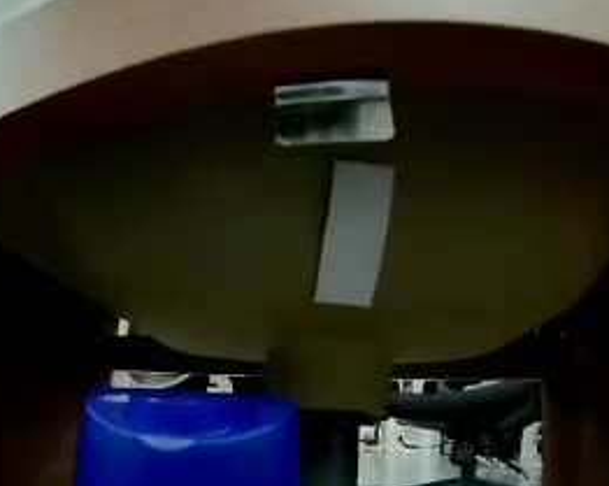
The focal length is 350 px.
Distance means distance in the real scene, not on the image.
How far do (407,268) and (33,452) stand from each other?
36.6 cm

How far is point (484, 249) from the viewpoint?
6.28 inches

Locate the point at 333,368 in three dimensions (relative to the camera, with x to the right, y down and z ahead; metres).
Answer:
(0.018, 0.066, 0.186)

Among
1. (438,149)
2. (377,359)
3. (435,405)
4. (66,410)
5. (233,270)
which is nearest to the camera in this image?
(438,149)

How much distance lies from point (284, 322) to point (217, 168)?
8.7 centimetres

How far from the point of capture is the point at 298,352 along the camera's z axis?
0.195 meters

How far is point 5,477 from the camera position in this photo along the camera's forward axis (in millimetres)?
189

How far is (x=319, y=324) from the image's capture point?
0.183 metres

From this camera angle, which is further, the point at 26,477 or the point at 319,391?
the point at 26,477

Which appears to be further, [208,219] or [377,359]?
[377,359]

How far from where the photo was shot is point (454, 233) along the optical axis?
0.155m

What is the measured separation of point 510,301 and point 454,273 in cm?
4.2

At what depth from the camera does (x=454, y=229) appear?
0.507ft

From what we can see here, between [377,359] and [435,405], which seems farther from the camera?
[435,405]

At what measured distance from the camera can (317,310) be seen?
0.175m

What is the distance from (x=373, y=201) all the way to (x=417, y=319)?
67 mm

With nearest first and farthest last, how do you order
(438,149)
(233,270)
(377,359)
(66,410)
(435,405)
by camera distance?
(438,149) < (233,270) < (377,359) < (66,410) < (435,405)

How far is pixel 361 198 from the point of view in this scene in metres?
0.149

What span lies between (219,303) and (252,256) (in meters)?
0.037

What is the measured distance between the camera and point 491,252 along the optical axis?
0.525ft

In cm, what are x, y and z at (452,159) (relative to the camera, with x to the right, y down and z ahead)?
(5.6, -3.3, 14.1)

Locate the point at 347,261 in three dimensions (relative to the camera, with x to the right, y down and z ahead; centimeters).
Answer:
(1.8, 0.8, 15.5)

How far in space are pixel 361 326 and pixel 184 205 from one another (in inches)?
4.16
